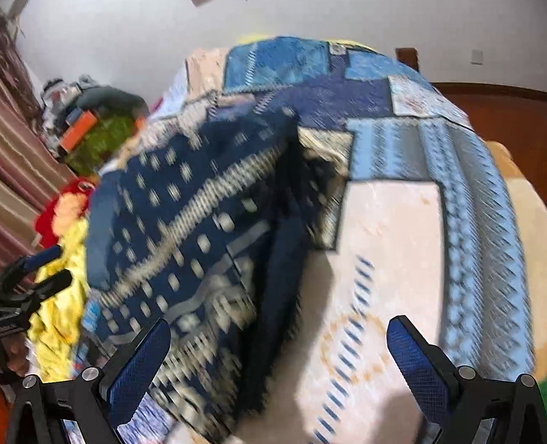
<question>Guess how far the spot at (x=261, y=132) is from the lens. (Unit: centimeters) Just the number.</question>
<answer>19.1</answer>
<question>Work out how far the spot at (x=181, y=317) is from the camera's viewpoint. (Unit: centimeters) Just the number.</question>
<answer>16.1</answer>
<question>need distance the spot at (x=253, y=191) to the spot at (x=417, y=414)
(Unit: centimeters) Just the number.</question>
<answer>19.2</answer>
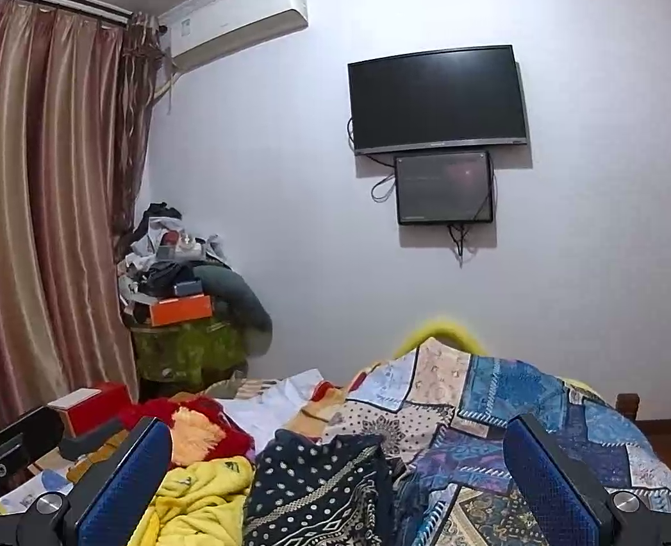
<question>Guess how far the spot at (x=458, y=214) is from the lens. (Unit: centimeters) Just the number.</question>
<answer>151.1</answer>
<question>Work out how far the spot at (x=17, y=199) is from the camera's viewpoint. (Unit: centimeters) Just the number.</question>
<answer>136.1</answer>
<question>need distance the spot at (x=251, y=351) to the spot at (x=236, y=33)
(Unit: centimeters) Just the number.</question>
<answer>174.0</answer>
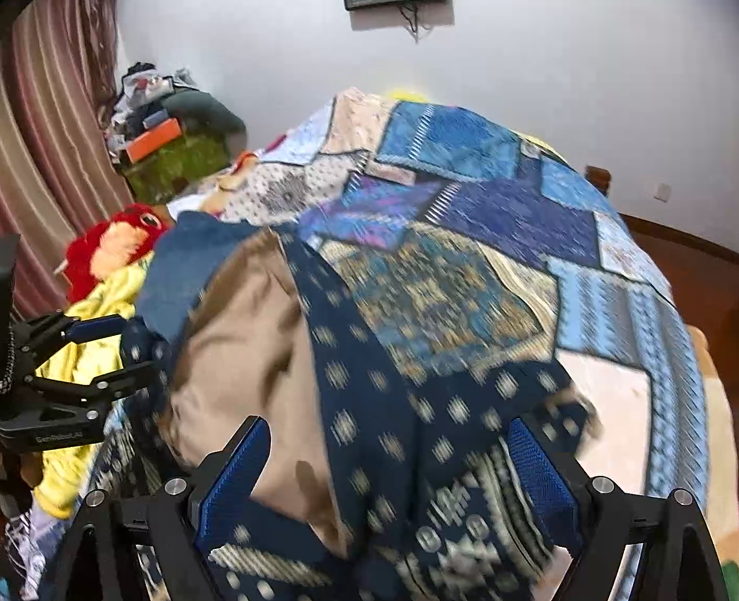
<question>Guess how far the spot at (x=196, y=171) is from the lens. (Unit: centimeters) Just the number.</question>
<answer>140.6</answer>
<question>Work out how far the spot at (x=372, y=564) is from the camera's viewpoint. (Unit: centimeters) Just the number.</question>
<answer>14.3</answer>
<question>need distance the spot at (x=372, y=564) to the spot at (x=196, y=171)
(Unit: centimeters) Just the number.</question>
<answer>175.9</answer>
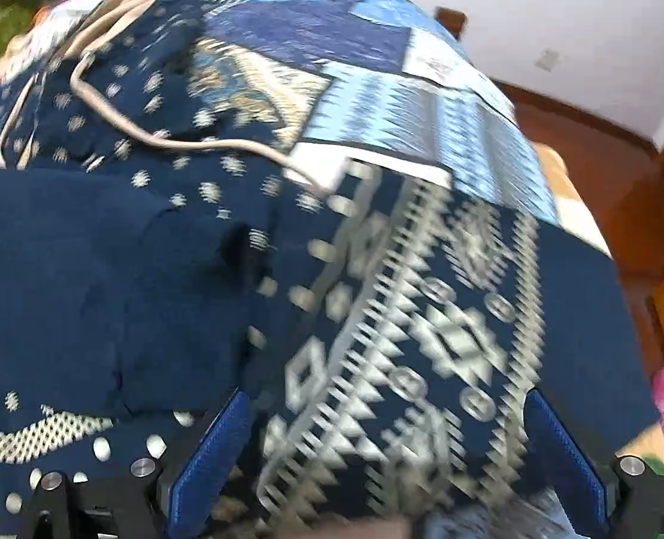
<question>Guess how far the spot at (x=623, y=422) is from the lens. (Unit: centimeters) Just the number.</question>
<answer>14.4</answer>
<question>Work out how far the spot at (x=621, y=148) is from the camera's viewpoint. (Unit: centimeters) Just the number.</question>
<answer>134.5</answer>
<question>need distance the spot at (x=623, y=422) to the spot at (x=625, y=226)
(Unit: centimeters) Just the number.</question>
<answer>130.2</answer>
